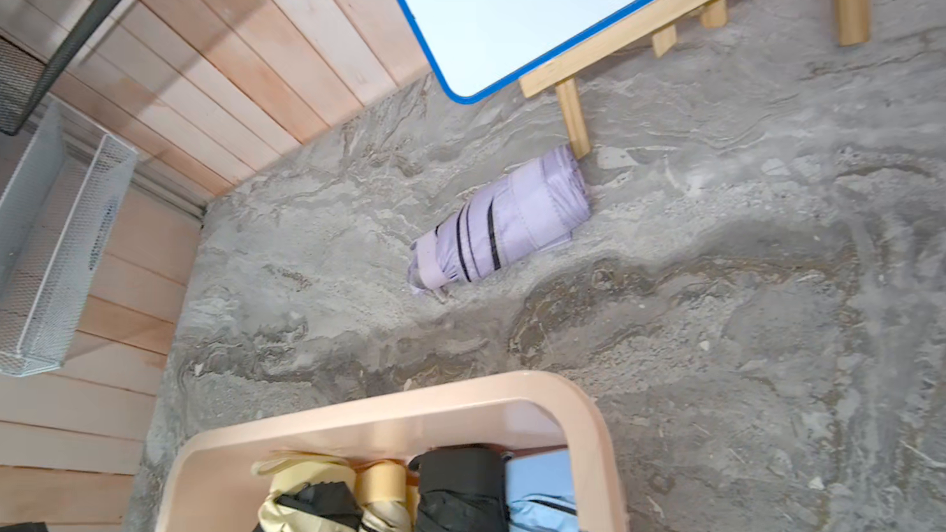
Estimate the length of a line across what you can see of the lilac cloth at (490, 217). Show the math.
Actual size ≈ 6.5 cm
Opposite edges: (477, 190), (512, 262)
Size in pixels = √((512 − 477)² + (262 − 190)²) = 80 px
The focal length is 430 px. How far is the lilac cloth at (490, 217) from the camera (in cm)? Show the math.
Distance = focal length × actual size ÷ size in pixels = 430 × 6.5 ÷ 80 = 34.9 cm
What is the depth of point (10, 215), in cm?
54.1
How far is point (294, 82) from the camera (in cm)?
61.0
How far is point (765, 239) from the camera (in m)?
0.275
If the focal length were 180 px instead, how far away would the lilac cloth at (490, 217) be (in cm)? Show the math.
Distance = focal length × actual size ÷ size in pixels = 180 × 6.5 ÷ 80 = 14.6 cm
